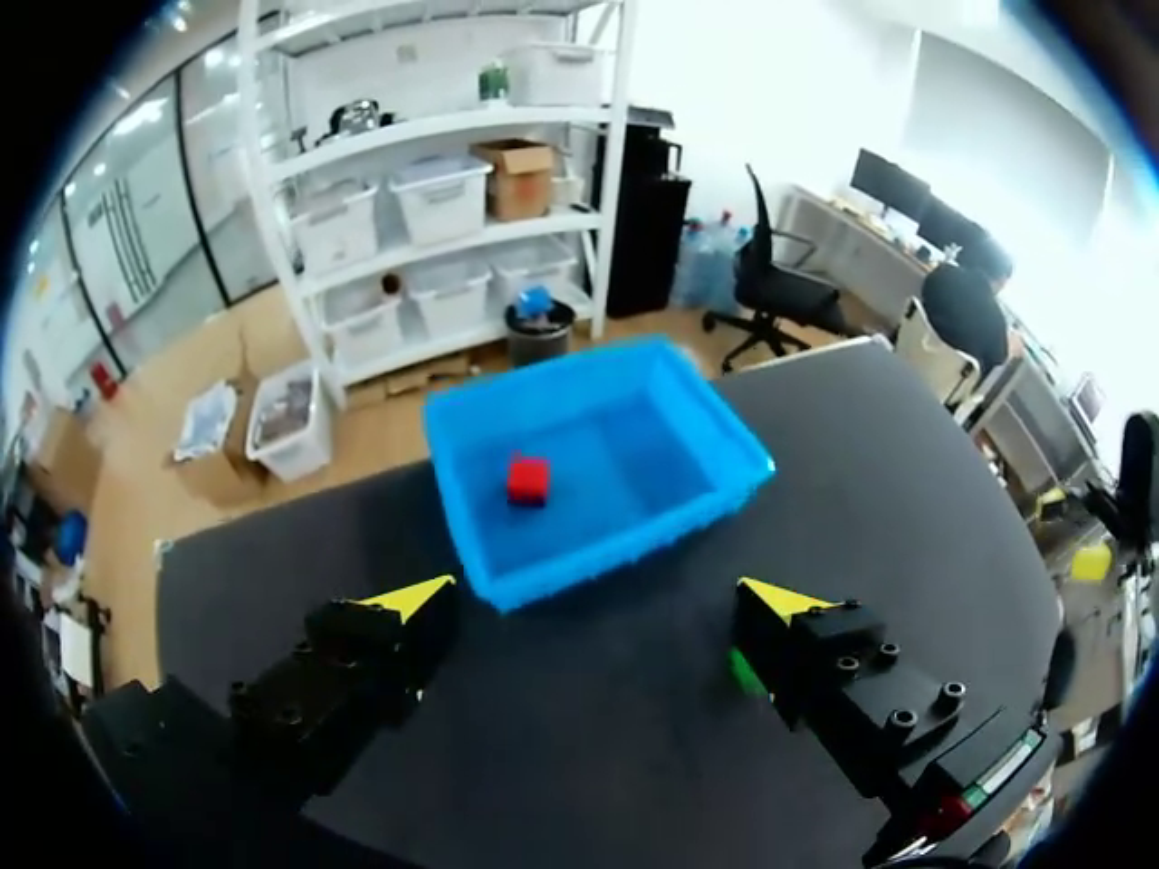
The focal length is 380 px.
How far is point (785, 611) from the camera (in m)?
0.077
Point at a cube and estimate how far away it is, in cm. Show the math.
Location: (527, 478)
Edge pixels: (527, 457), (527, 506)
Apparent size = 506 − 457 = 49 px
True size ≈ 3.8 cm
Depth = focal length × true size ÷ apparent size = 380 × 3.8 ÷ 49 = 29.5 cm
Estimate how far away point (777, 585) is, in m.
0.281
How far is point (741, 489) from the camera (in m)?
0.256
